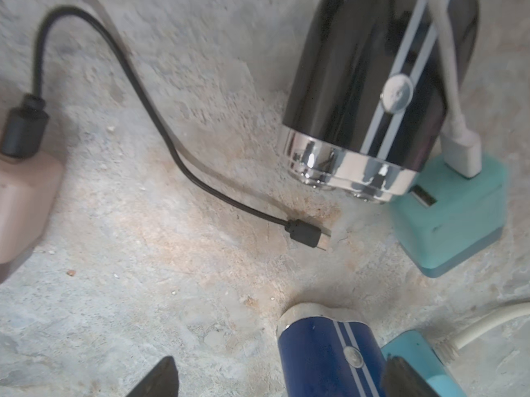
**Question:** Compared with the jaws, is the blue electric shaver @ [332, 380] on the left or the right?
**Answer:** right

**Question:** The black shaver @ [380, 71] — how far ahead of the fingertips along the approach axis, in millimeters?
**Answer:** 29mm

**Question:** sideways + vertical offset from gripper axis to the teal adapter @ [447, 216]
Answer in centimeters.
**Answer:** right: 6.4cm; up: 3.9cm

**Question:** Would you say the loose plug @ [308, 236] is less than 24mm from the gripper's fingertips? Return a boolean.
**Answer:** false

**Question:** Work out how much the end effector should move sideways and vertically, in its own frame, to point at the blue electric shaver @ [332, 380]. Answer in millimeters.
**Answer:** right: 23mm; down: 31mm

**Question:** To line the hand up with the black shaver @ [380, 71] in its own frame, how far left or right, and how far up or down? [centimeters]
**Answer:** right: 2.9cm; up: 8.6cm

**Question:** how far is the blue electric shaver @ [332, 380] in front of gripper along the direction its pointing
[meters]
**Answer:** 0.017m

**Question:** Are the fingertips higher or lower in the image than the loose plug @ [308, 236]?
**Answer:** lower

